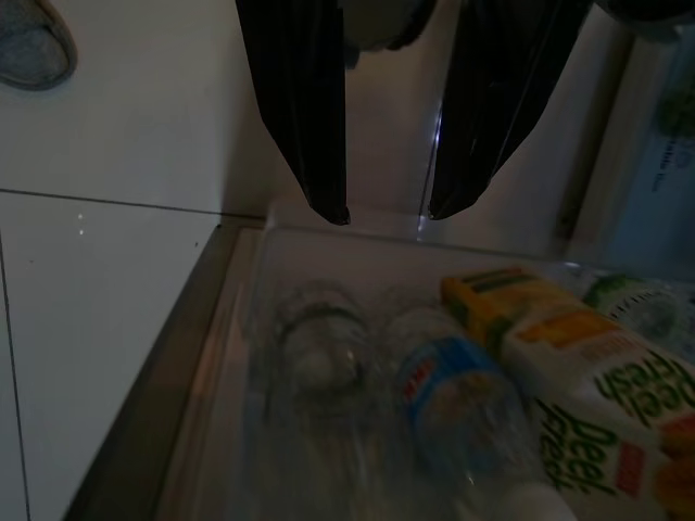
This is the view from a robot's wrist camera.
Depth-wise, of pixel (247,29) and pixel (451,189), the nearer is pixel (247,29).
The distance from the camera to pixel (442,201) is 4.1 inches.
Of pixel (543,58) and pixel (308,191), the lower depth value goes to pixel (543,58).
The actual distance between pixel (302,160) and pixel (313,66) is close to 0.8 inches.
